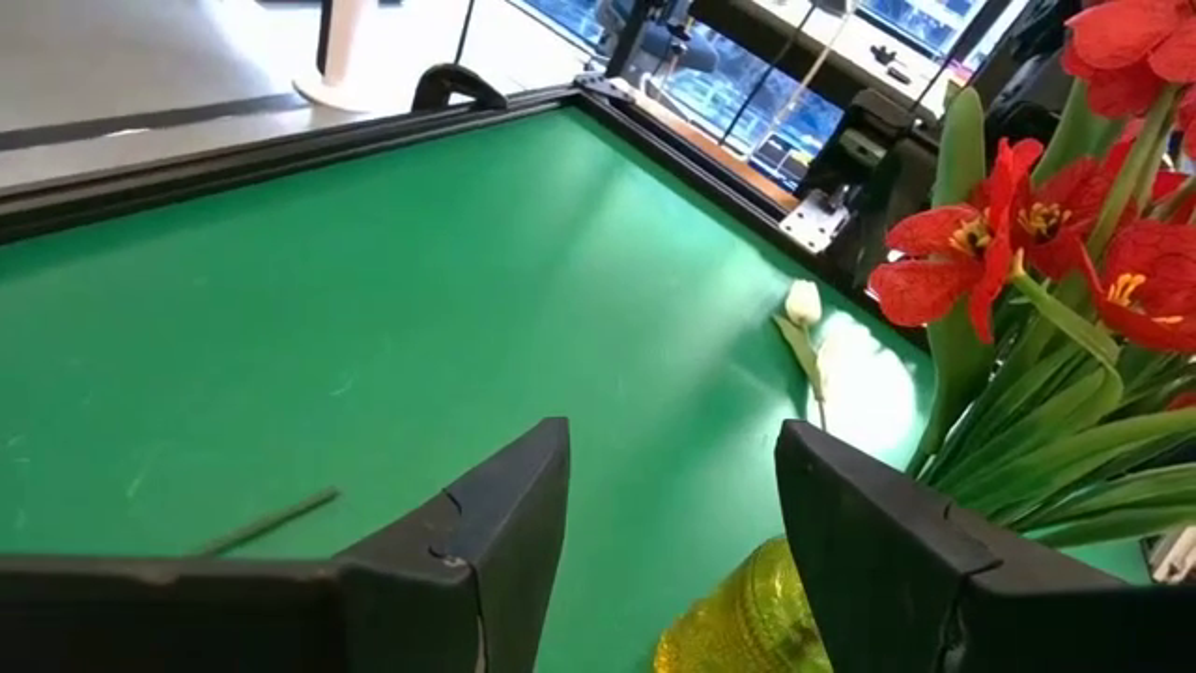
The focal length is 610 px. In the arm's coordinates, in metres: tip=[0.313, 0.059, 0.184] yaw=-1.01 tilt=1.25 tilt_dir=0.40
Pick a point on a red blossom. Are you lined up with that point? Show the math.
Red blossom: at (1144, 288)
Going straight down, the gripper lands: below the image
Error right in the image ≈ 0.091 m
Error up in the image ≈ 0.034 m
Image right, in the arm's axes = (cos(yaw), sin(yaw)) = (cos(-1.01), sin(-1.01)) = (0.532, -0.847)
Image up, in the arm's axes = (-sin(yaw), cos(yaw)) = (0.847, 0.532)
Move = error right × image right + error up × image up = 0.091 × (0.532, -0.847) + 0.034 × (0.847, 0.532) = (0.077, -0.059) m
Target = tip + move = (0.313, 0.059) + (0.077, -0.059) = (0.390, 0.000) m
Length of the move = √(0.077² + (-0.059)²) = 0.097 m
Lined up (within 0.02 m)? 0.097 ≥ 0.02, so no
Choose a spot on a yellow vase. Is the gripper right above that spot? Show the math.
Yellow vase: at (744, 632)
Going straight down, the gripper lands: below the image
Error right in the image ≈ 0.108 m
Error up in the image ≈ 0.037 m
Image right, in the arm's axes = (cos(yaw), sin(yaw)) = (cos(-1.01), sin(-1.01)) = (0.532, -0.847)
Image up, in the arm's axes = (-sin(yaw), cos(yaw)) = (0.847, 0.532)
Move = error right × image right + error up × image up = 0.108 × (0.532, -0.847) + 0.037 × (0.847, 0.532) = (0.089, -0.072) m
Target = tip + move = (0.313, 0.059) + (0.089, -0.072) = (0.402, -0.013) m
Length of the move = √(0.089² + (-0.072)²) = 0.114 m
Lined up (within 0.02 m)? 0.114 ≥ 0.02, so no
